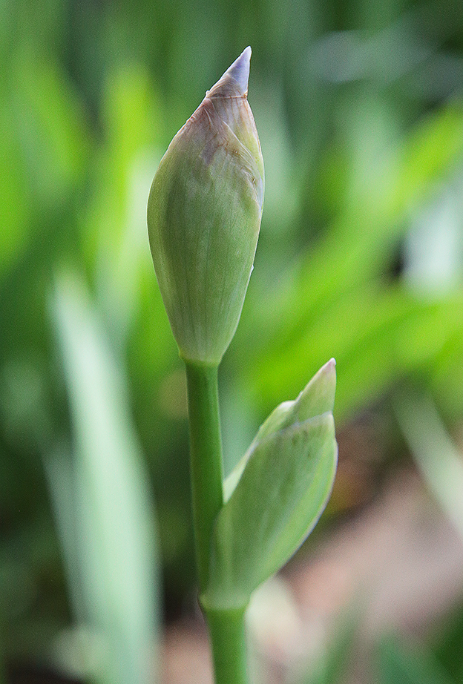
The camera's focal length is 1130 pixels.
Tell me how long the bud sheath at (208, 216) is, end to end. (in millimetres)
55 millimetres
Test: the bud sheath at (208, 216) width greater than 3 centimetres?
no
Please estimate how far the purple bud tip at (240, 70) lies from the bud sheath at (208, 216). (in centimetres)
2.6 centimetres
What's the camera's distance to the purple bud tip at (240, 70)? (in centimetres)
19.2 centimetres
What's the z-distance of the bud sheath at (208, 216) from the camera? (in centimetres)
19.2 centimetres
